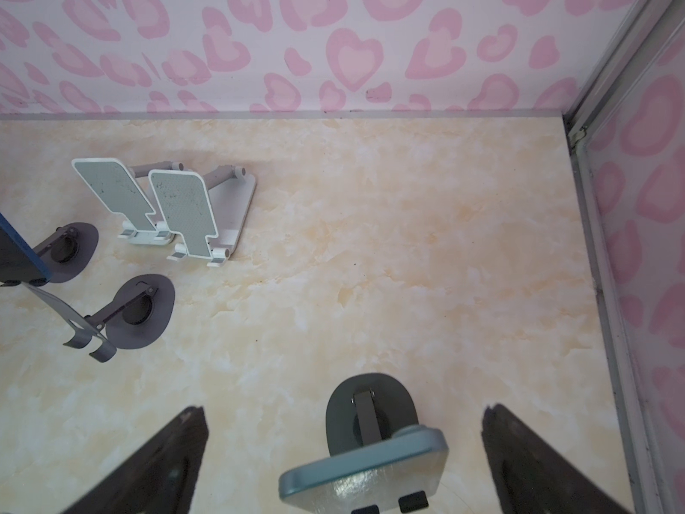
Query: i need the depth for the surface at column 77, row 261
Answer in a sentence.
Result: Judging by eye, the surface at column 77, row 261 is 37 cm from the camera.
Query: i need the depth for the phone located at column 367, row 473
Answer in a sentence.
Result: Judging by eye, the phone located at column 367, row 473 is 11 cm from the camera.
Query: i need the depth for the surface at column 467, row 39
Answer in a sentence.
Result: Judging by eye, the surface at column 467, row 39 is 33 cm from the camera.
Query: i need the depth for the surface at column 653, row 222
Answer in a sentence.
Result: Judging by eye, the surface at column 653, row 222 is 28 cm from the camera.
